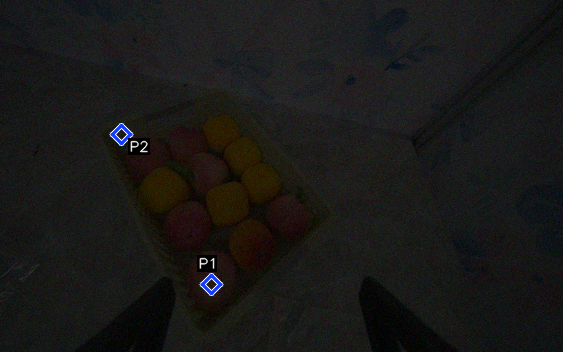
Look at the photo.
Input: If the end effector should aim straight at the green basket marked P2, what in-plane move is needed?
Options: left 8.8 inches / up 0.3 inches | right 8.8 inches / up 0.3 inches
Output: left 8.8 inches / up 0.3 inches
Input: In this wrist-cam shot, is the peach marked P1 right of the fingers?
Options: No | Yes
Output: No
